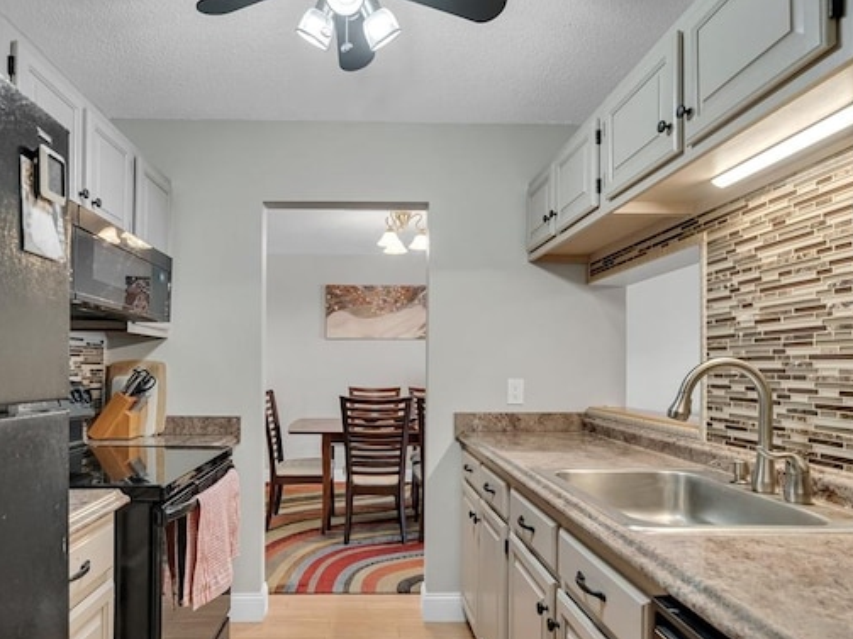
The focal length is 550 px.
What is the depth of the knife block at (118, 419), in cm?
238.3
